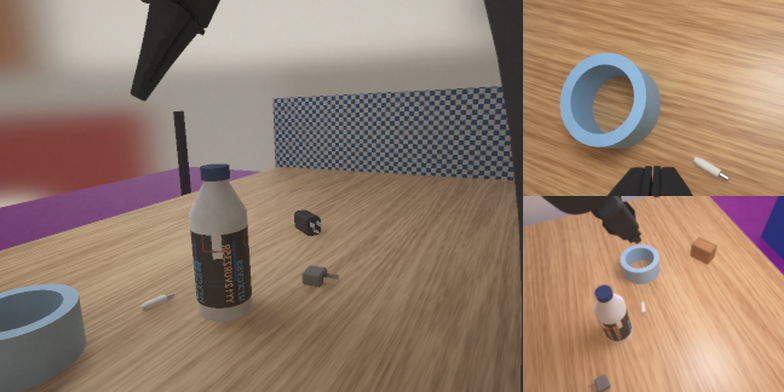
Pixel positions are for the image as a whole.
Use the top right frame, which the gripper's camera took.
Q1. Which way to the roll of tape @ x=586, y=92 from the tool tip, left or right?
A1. left

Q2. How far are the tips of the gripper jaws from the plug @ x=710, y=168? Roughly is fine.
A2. 220 mm

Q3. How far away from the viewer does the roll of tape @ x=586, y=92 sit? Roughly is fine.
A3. 369 mm

